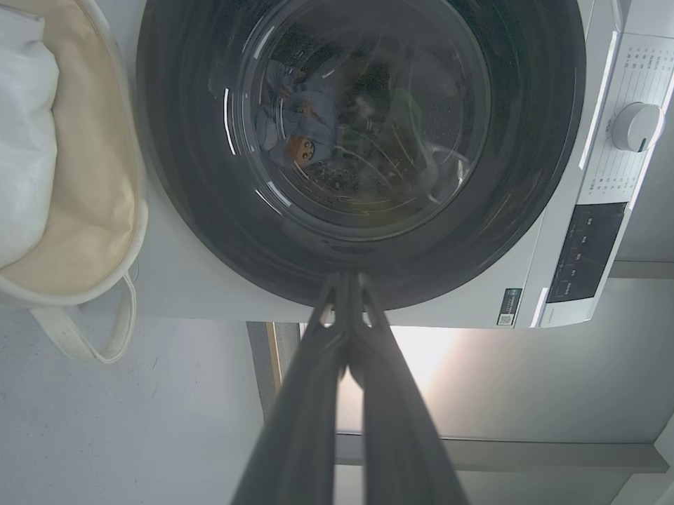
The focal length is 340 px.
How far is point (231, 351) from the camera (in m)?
1.292
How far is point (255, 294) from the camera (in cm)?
55.5
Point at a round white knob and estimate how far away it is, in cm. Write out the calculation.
Position in the image: (637, 128)
Edge pixels: (633, 150), (641, 103)
Apparent size = sqrt((641 - 633)**2 + (150 - 103)**2) = 48 px
Real size ~ 6.2 cm
Distance = focal length * real size / apparent size = 340 * 6.2 / 48 = 43.9 cm
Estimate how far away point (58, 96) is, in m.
0.402
